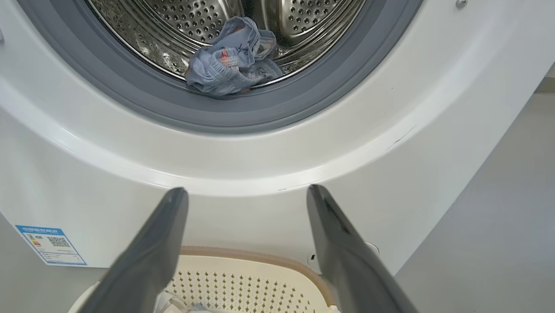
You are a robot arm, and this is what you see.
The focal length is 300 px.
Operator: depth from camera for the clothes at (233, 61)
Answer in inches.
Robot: 11.8
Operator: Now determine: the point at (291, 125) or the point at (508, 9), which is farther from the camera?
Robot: point at (291, 125)
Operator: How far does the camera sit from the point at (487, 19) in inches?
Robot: 9.4
